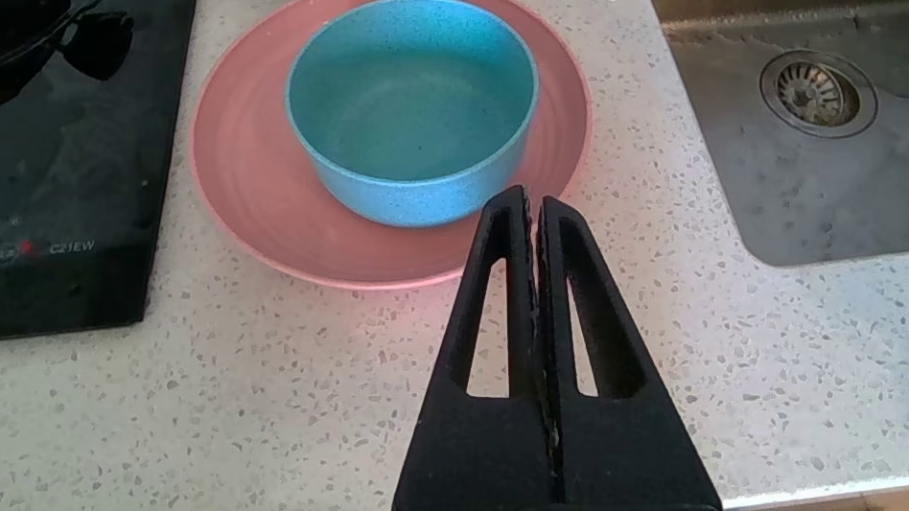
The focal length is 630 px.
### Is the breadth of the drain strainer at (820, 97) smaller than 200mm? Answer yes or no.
Yes

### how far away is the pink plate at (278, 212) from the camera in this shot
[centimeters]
27.8

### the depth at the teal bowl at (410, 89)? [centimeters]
31.5

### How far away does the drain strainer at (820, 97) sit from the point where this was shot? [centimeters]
61.3

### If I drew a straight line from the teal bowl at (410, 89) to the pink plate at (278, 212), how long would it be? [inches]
3.6

